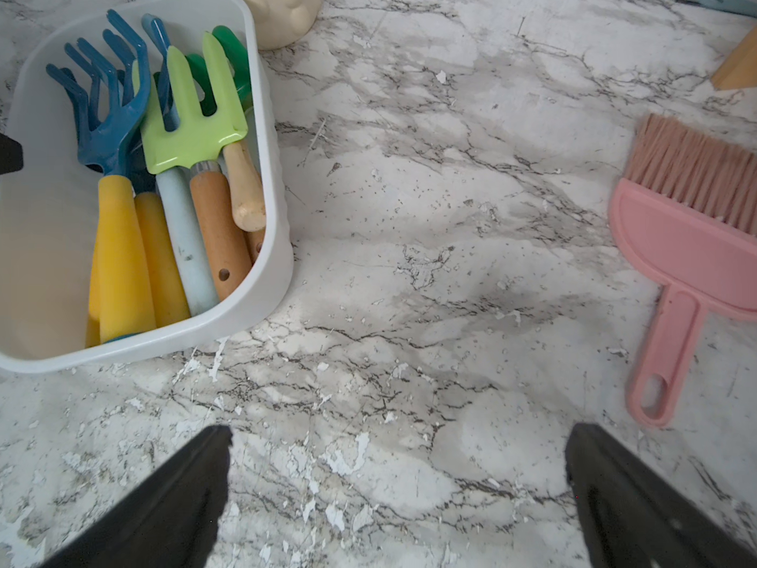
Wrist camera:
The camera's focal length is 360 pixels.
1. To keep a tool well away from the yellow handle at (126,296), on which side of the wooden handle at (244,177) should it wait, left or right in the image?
Right
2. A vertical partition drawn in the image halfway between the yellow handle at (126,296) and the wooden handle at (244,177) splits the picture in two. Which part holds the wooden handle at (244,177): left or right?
Right
